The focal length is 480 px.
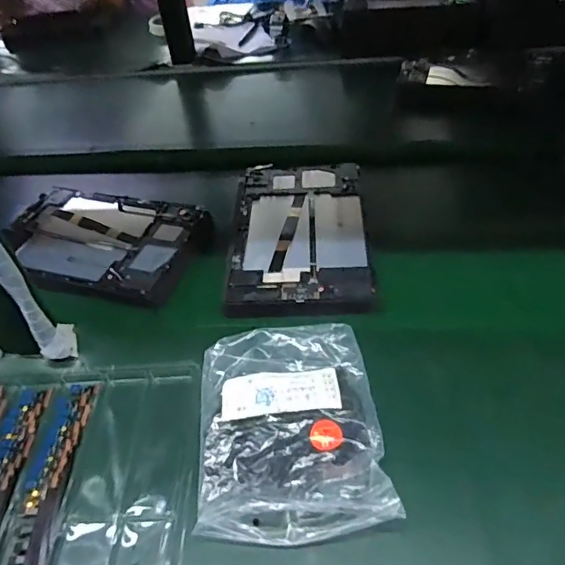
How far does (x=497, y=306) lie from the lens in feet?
1.615

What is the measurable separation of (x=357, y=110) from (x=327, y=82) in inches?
3.73

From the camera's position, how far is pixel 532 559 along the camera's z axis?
0.338 metres

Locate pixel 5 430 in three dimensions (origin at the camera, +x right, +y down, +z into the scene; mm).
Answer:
(-241, 129, 420)

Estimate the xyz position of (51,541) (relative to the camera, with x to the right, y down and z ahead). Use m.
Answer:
(-0.167, 0.187, 0.349)

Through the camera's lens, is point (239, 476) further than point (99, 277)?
No

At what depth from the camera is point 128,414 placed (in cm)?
42.3

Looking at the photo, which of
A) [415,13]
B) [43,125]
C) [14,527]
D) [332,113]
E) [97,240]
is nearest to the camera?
[14,527]

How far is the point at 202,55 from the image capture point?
3.181 ft

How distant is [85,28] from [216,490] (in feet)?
4.241

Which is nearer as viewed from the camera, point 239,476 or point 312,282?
point 239,476

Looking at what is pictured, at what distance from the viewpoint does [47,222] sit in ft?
2.007

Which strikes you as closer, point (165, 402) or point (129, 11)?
point (165, 402)

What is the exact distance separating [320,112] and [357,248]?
0.655m

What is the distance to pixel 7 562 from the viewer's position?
343 mm

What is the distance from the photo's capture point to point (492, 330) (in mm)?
466

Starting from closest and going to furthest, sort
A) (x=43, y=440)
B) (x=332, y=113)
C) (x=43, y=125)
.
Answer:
(x=43, y=440)
(x=332, y=113)
(x=43, y=125)

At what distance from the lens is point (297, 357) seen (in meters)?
0.422

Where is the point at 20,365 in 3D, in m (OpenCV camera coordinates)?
(-0.254, 0.080, 0.468)

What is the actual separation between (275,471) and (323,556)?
66 mm

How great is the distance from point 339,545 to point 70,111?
1.294 meters

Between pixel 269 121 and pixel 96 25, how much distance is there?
1.913 ft

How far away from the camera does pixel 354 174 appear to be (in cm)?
62.5
